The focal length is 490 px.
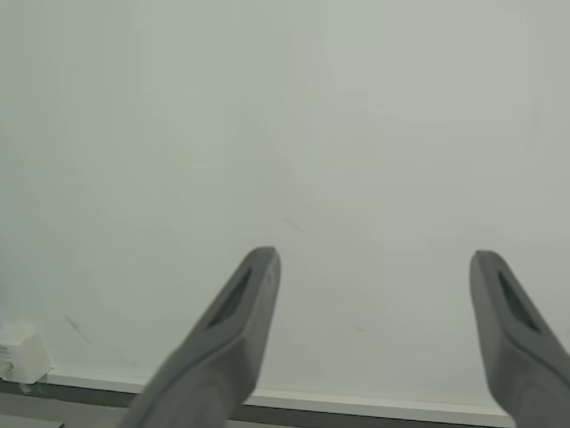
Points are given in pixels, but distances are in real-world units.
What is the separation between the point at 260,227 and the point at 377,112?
237 millimetres

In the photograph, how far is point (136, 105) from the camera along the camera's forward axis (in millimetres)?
708

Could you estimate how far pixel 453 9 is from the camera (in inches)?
19.40

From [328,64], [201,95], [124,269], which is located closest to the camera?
[328,64]

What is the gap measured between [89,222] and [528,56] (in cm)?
68.1

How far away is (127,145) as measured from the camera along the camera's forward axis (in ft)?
2.433

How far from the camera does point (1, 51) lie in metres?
0.772

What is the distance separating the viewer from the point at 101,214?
0.813 m

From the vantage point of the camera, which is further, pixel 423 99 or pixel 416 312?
pixel 416 312

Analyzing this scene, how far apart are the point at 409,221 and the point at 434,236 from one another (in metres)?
0.037

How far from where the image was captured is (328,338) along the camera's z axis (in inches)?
28.56

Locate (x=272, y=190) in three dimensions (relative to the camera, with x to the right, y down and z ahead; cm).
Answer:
(-1.7, -3.2, 66.9)

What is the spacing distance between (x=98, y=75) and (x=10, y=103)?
177 mm

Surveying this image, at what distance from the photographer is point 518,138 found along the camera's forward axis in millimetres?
508

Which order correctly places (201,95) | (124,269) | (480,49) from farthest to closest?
1. (124,269)
2. (201,95)
3. (480,49)

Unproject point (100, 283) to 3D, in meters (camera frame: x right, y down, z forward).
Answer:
(-0.301, 0.115, 0.876)

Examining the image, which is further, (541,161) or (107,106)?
(107,106)

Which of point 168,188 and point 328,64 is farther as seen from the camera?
point 168,188

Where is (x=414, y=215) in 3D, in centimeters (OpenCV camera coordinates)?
(15.9, 0.0, 59.4)

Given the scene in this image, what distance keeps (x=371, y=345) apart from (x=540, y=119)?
390 millimetres

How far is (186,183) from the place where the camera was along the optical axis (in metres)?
0.723

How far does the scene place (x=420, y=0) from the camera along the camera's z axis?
19.86 inches

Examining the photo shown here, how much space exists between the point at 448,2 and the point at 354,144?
0.622ft
